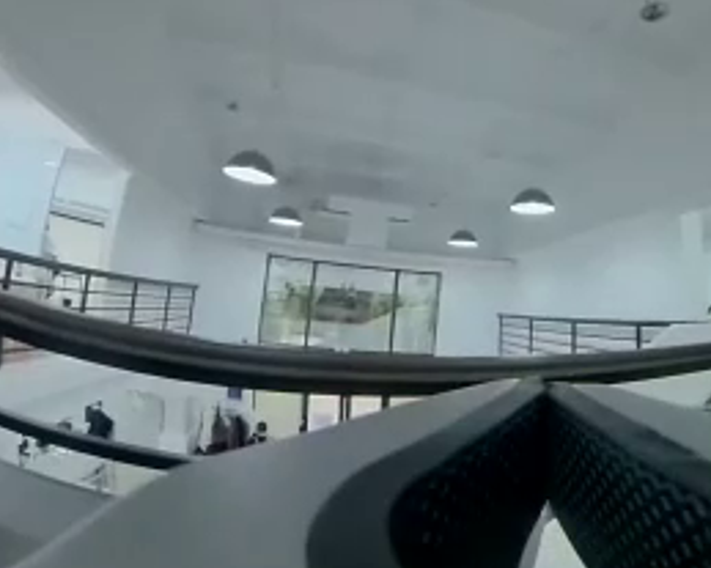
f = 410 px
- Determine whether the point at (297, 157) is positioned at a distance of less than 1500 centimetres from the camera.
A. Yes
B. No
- A
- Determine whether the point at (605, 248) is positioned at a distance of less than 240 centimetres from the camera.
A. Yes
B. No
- B
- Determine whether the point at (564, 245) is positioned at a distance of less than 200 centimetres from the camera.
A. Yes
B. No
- B
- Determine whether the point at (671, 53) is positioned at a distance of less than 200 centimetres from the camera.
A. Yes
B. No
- B
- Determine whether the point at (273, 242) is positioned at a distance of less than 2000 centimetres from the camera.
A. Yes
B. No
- A
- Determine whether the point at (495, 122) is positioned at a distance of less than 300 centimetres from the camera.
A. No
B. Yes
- A
